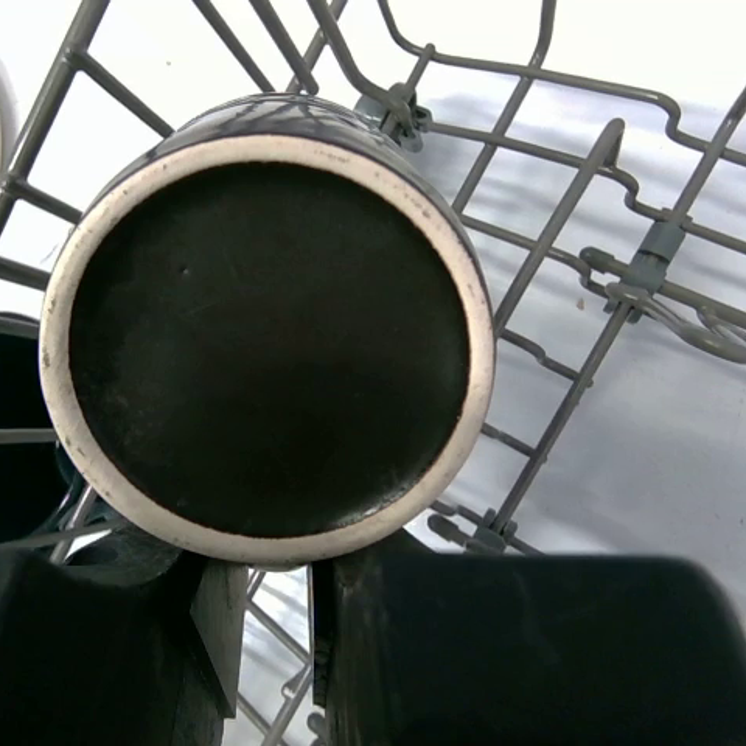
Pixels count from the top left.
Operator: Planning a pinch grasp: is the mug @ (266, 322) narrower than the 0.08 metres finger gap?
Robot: Yep
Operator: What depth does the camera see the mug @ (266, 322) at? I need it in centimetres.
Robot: 6.9 centimetres
